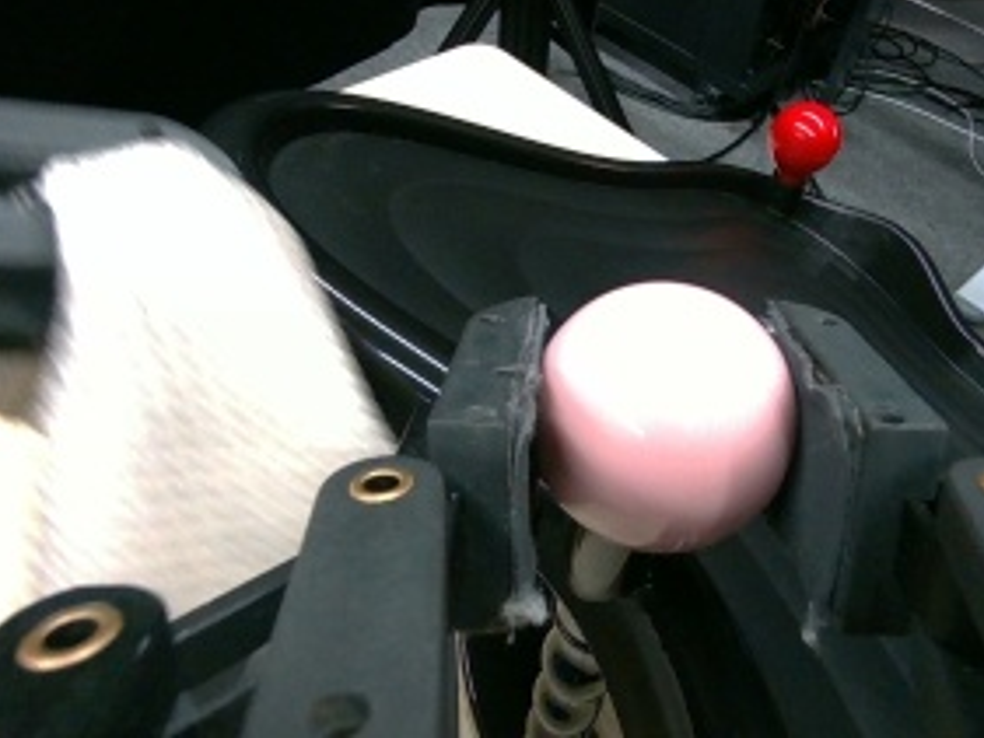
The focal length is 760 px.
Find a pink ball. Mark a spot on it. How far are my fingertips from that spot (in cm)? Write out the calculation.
Where the fingertips would meet: pixel (643, 361), depth ≈ 11.2 cm
Pink ball: pixel (667, 414), depth ≈ 8.4 cm
Forward = object depth - fingertip depth = 8.4 - 11.2 = -2.8 cm
Right of the fingertips ≈ 0.0 cm
Down from the fingertips ≈ 0.4 cm
Total distance = √(forward² + right² + down²) = √((-2.8)² + 0.0² + 0.4²) = 2.8 cm
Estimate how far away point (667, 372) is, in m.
0.09
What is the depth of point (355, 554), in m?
0.06
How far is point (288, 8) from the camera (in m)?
1.28
